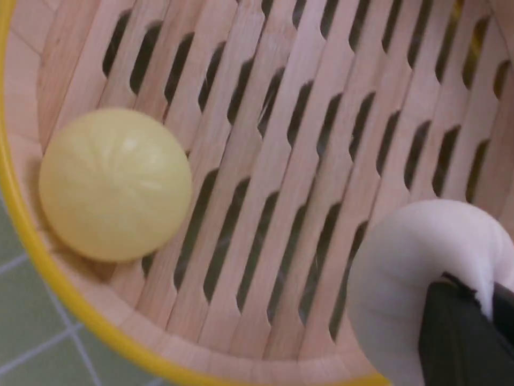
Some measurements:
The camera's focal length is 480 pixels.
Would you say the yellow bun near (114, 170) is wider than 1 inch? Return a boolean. true
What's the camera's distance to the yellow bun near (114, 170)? Looks like 7.0 inches.
